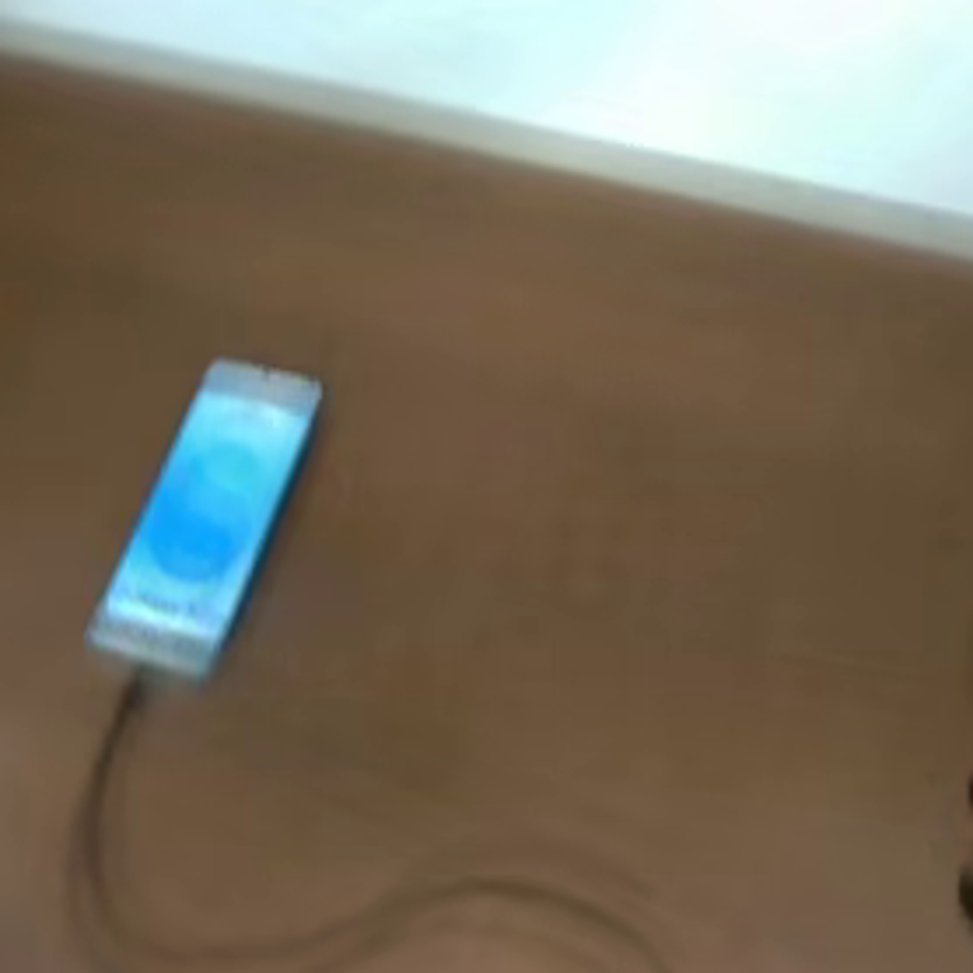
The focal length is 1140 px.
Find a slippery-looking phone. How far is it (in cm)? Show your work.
Position in the image: (169, 610)
Edges: (143, 663), (276, 374)
Size in the image = √((276 - 143)² + (663 - 374)²) = 318 px
Actual size ≈ 18.0 cm
Depth = focal length × actual size / size in the image = 1140 × 18.0 / 318 = 64.5 cm
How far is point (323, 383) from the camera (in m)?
0.673
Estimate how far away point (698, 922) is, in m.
0.515
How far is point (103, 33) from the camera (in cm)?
77.8
